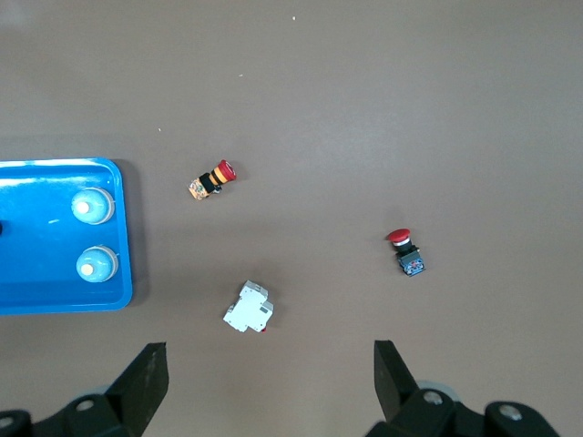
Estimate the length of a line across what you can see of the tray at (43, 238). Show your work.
True size ≈ 26.4 cm
Opposite edges: (60, 159), (66, 312)
Size in the image = √((66 - 60)² + (312 - 159)²) = 153 px
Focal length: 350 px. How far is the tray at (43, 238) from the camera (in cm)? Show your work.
Distance from the camera = focal length · true size / size in the image = 350 · 26.4 / 153 = 60.4 cm
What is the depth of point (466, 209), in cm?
62.2
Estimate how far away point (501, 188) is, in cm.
61.7
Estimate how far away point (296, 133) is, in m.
0.605
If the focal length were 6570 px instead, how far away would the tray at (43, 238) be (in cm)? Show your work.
Distance from the camera = focal length · true size / size in the image = 6570 · 26.4 / 153 = 1133.6 cm
